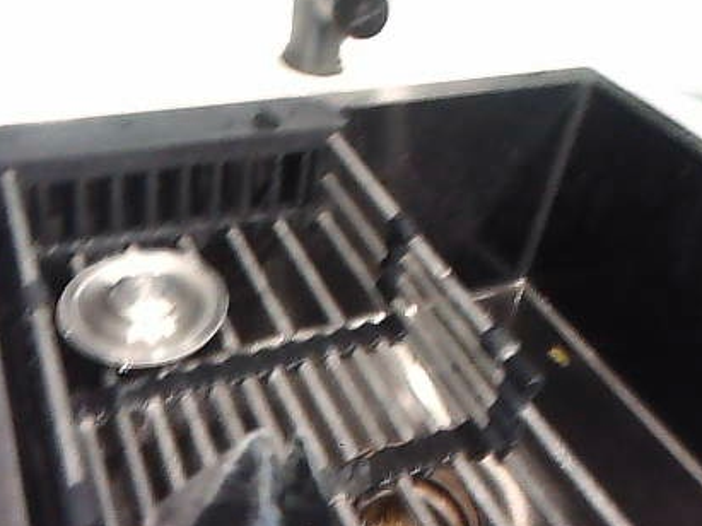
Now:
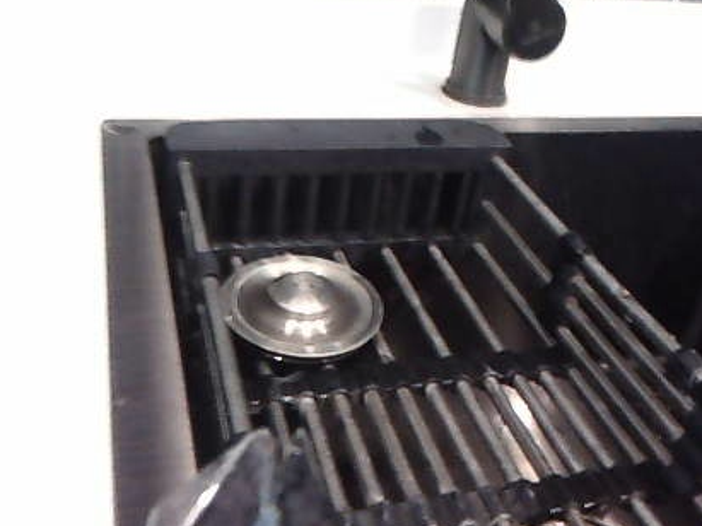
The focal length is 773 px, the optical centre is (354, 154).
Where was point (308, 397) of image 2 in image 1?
[154, 402]
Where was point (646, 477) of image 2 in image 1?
[467, 436]
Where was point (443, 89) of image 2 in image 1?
[282, 58]
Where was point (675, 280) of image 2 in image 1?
[508, 221]
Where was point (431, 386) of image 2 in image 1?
[276, 373]
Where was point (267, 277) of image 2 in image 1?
[105, 283]
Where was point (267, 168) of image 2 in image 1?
[99, 169]
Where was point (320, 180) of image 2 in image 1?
[157, 174]
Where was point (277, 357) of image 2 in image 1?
[121, 368]
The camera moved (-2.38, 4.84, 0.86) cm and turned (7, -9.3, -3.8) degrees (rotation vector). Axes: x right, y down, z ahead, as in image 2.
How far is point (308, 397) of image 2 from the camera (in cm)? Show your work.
Match in image 1: (154, 402)
Lens distortion: small
With the camera's turn undone = (154, 402) rotated by (-7, 9.3, 3.8) degrees = (258, 491)
Parallax in y = 491 − 397 = 94 px
Pixels from centre = 491 − 154 = 337 px
Depth = (focal length × move down − pixels from centre × move ahead) / parallax = (773 × 4.84 − 337 × 0.86) / 94 = (3741.32 − 289.82) / 94 = 3451.5 / 94 = 36.7 cm
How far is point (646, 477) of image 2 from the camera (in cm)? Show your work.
Match in image 1: (467, 436)
Lens distortion: small
With the camera's turn undone = (467, 436) rotated by (-7, 9.3, 3.8) degrees = (585, 574)
Parallax in y = 574 − 477 = 97 px
Pixels from centre = 574 − 154 = 420 px
Depth = (focal length × move down − pixels from centre × move ahead) / parallax = (773 × 4.84 − 420 × 0.86) / 97 = (3741.32 − 361.2) / 97 = 3380.12 / 97 = 34.8 cm
